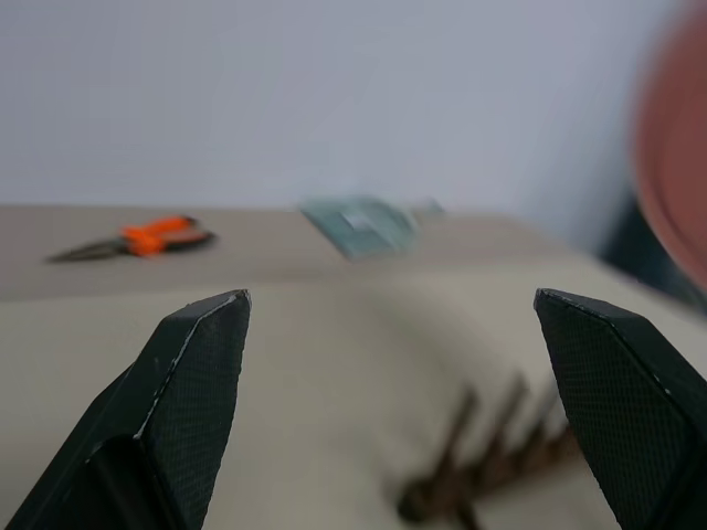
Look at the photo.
Please report the distance between the lens and the spot at pixel column 160, row 509. No need to be exact.
Answer: Around 6 centimeters.
Depth estimate for the spot at pixel column 557, row 180, please. No need to be exact.
Answer: Around 82 centimeters.
Q: distance between the spot at pixel column 557, row 180 and the spot at pixel column 160, row 509? No need to be exact.
Answer: Around 89 centimeters.
Pick the farther one: the spot at pixel column 438, row 502 or the spot at pixel column 660, row 352.
Answer: The spot at pixel column 438, row 502.
Looking at this photo, what's the depth of the spot at pixel column 362, row 490? No need to be exact.
Answer: Around 26 centimeters.
The spot at pixel column 158, row 360 and the spot at pixel column 487, row 476: which one is nearer to the camera?
Answer: The spot at pixel column 158, row 360.
how far is it the spot at pixel column 660, row 352 to the spot at pixel column 158, row 360
No need to be exact.
Answer: Around 8 centimeters.
Checking: how far is the spot at pixel column 487, row 476 from the spot at pixel column 362, row 490? No need to be exact.
Answer: Around 8 centimeters.
